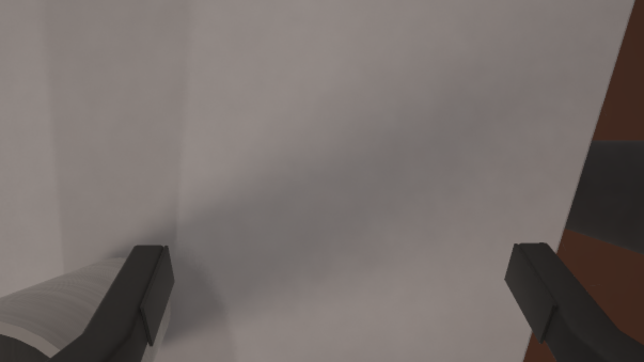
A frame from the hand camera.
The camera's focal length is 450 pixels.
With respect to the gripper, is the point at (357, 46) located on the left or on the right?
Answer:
right
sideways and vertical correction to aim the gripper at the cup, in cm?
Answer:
left 7.5 centimeters, down 0.9 centimeters
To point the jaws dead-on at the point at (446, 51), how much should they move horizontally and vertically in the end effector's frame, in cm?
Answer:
right 5.5 centimeters, up 2.8 centimeters
